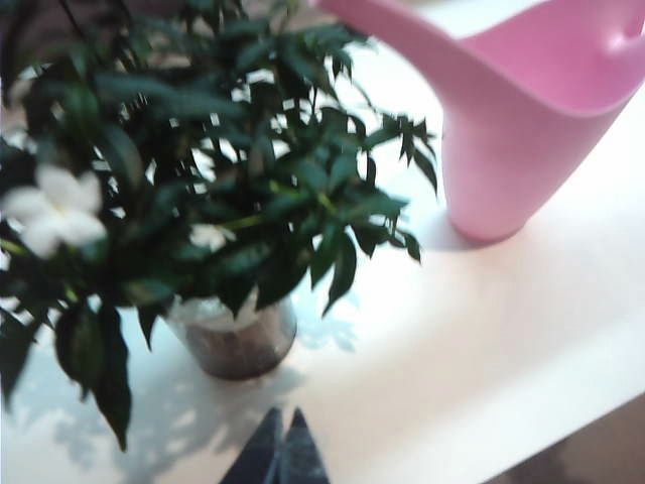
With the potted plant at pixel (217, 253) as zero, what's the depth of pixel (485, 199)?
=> ~25.5 cm
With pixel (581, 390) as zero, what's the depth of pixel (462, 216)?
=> ~6.3 cm
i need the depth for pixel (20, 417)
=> ~39.3 cm
